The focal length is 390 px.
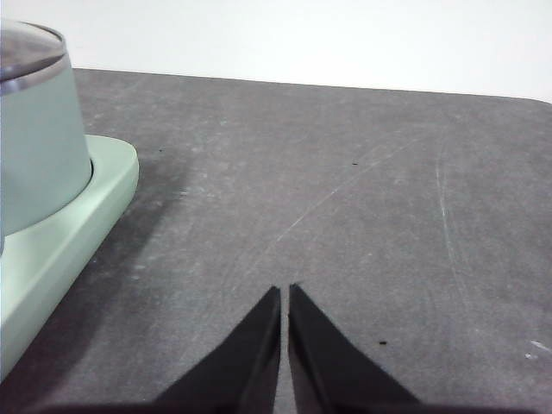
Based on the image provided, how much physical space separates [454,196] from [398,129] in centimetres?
16.9

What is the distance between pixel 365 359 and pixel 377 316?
19.7 centimetres

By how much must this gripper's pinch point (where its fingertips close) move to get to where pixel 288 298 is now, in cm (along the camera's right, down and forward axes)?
(0.3, 3.6, 15.2)

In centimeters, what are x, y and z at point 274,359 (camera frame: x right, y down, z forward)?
(-0.2, 4.1, 10.3)

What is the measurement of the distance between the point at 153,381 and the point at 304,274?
126mm

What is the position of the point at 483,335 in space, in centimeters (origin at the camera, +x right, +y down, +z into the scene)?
(13.2, 8.6, 25.8)

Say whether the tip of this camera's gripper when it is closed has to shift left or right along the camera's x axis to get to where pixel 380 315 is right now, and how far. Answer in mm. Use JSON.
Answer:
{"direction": "right", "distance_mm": 66}

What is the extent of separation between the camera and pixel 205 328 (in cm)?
25.0

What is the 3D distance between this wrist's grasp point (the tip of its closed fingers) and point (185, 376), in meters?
0.053

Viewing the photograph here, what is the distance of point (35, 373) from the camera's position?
218 mm

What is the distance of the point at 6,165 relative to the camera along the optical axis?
0.702ft

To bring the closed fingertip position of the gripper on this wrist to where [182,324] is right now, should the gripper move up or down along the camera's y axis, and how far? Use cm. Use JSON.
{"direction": "down", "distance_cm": 4.7}

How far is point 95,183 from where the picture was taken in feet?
0.922

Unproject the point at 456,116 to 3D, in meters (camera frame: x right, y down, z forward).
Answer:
(0.264, -0.136, 0.595)

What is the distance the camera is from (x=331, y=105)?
605mm

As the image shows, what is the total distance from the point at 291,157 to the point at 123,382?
11.78 inches

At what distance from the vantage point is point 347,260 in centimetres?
31.1

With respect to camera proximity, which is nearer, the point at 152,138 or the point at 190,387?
the point at 190,387

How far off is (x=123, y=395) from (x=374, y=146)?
38.9cm

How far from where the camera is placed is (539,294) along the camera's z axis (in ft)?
0.958

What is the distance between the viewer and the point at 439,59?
64.8cm

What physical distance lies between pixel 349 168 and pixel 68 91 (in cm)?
28.7

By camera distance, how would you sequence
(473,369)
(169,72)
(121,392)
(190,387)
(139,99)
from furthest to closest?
(169,72), (139,99), (473,369), (121,392), (190,387)

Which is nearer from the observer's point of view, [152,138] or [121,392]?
[121,392]

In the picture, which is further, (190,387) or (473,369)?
(473,369)

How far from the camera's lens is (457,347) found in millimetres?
249

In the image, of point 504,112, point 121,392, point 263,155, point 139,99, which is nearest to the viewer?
point 121,392
